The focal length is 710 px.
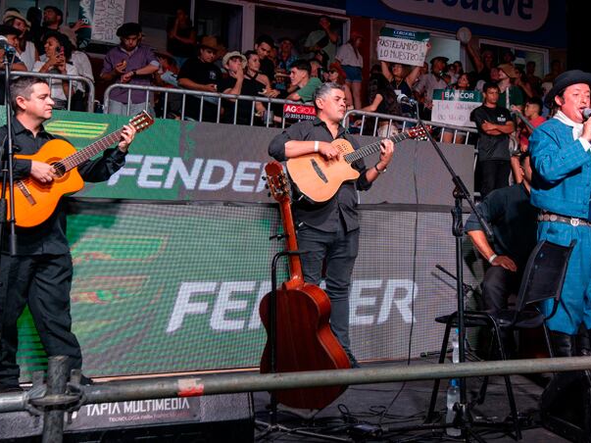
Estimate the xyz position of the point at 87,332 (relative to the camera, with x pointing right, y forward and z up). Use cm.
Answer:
(-156, 547, -84)

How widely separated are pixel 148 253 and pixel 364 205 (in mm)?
1941

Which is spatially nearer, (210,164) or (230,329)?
(230,329)

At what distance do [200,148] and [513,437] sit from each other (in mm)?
4052

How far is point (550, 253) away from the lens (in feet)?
14.6

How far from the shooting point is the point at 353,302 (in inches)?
247

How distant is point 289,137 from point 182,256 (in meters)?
1.30

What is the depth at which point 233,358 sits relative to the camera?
5877 millimetres

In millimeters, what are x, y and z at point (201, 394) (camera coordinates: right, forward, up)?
(-259, 1987, -477)

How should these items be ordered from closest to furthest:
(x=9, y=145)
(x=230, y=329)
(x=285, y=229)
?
1. (x=9, y=145)
2. (x=285, y=229)
3. (x=230, y=329)

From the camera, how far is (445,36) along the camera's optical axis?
561 inches

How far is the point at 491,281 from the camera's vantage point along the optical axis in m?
6.27

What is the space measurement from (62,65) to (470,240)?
5.02 metres

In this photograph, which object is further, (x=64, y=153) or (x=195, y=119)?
(x=195, y=119)

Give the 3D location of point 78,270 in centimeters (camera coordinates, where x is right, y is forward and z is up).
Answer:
(-164, 551, -37)

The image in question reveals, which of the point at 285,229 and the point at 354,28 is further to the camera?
the point at 354,28

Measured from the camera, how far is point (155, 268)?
5.72m

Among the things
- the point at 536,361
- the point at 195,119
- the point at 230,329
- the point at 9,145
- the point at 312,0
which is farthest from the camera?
the point at 312,0

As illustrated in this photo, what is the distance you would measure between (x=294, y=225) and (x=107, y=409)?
2.41 meters

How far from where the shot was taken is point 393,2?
13.5 meters

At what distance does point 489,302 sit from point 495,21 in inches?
385

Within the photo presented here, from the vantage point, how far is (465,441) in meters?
4.02

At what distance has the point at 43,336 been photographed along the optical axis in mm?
4698
